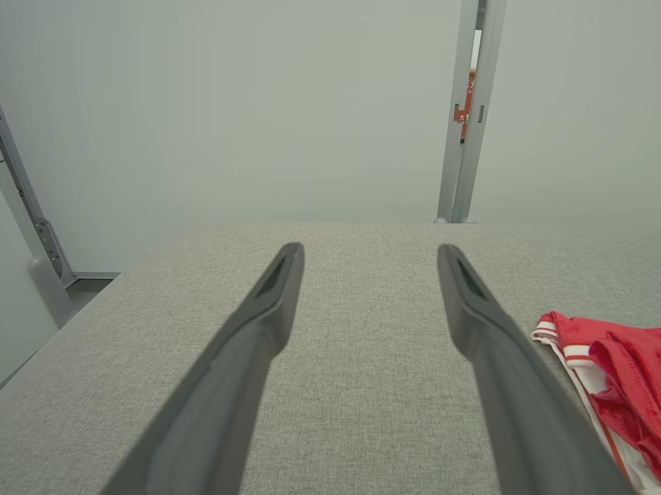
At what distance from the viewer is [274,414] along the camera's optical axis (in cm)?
23.2

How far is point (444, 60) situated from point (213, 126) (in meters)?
0.503

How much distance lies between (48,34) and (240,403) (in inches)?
37.21

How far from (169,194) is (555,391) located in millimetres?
896

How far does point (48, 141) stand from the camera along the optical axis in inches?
31.29

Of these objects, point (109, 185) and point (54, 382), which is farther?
point (109, 185)

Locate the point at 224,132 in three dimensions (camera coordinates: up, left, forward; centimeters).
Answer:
(25.5, 23.0, 74.6)

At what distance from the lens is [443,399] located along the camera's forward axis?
0.230 meters

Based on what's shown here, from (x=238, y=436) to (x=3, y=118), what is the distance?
3.496 feet

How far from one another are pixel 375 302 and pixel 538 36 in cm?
64.2

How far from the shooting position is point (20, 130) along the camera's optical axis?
78.8cm

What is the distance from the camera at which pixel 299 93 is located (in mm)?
689

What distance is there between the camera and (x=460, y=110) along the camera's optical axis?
0.671 metres

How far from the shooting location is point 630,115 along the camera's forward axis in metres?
0.634

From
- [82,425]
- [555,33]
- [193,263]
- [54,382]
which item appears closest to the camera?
[82,425]

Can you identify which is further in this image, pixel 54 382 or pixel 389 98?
pixel 389 98

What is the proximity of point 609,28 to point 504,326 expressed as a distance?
829 millimetres

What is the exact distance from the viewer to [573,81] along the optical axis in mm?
617

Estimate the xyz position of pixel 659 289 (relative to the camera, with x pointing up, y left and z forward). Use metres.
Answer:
(-0.045, -0.341, 0.309)

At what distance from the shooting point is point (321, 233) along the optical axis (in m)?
0.464

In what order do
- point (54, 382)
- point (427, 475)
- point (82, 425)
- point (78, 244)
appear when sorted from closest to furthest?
1. point (427, 475)
2. point (82, 425)
3. point (54, 382)
4. point (78, 244)

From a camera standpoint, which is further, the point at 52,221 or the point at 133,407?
the point at 52,221

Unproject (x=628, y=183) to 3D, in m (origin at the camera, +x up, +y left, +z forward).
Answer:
(0.151, -0.701, 0.704)
